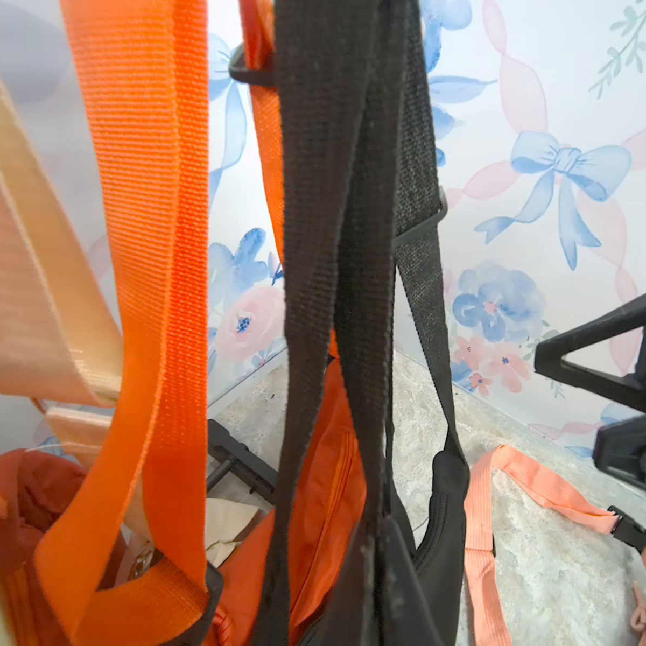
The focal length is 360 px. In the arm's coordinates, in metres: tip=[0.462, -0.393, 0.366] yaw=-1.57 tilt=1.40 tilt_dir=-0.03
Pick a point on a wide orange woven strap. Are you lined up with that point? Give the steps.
Wide orange woven strap: at (138, 41)
Spot straight below the gripper: (377, 533)
Gap right in the image ~ -0.074 m
Gap up in the image ~ 0.062 m
Image right, in the arm's axes = (cos(yaw), sin(yaw)) = (cos(-1.57), sin(-1.57)) = (0.001, -1.000)
Image up, in the arm's axes = (-sin(yaw), cos(yaw)) = (1.000, 0.001)
Move = gap right * image right + gap up * image up = -0.074 * (0.001, -1.000) + 0.062 * (1.000, 0.001) = (0.062, 0.074) m
New position = tip + move = (0.462, -0.393) + (0.062, 0.074) = (0.524, -0.319) m
Distance to move = sqrt(0.062**2 + 0.074**2) = 0.097 m
Lined up (within 0.02 m)? 0.097 >= 0.02, so no
